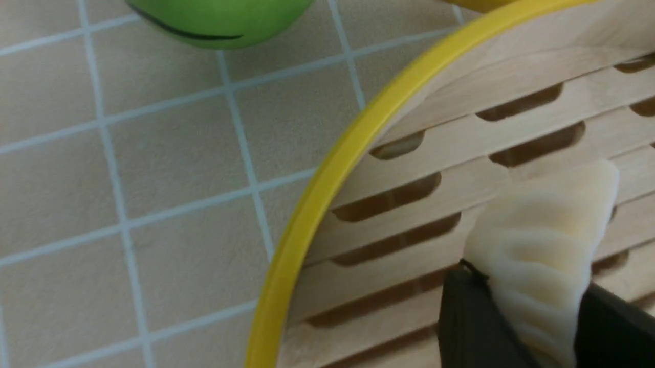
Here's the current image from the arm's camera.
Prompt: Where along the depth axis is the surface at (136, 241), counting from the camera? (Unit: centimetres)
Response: 17.2 centimetres.

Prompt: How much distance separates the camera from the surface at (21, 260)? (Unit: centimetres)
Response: 17.0 centimetres.

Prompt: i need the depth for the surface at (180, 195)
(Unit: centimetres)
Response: 17.6 centimetres.

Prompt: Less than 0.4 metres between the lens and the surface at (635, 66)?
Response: Yes.

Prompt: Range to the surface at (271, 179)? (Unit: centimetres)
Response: 17.8 centimetres.

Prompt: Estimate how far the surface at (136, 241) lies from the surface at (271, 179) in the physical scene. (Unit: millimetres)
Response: 55 millimetres.

